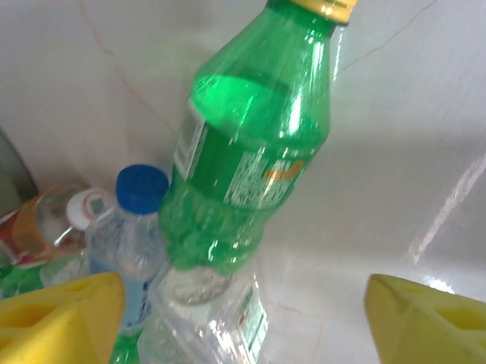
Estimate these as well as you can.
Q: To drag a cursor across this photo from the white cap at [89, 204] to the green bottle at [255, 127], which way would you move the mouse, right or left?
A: right
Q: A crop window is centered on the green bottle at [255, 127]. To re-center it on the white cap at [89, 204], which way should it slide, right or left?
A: left
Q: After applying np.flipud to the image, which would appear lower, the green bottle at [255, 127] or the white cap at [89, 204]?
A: the green bottle
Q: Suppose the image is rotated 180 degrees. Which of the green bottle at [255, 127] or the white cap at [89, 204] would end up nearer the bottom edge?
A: the green bottle
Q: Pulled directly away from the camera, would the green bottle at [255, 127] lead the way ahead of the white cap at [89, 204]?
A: no
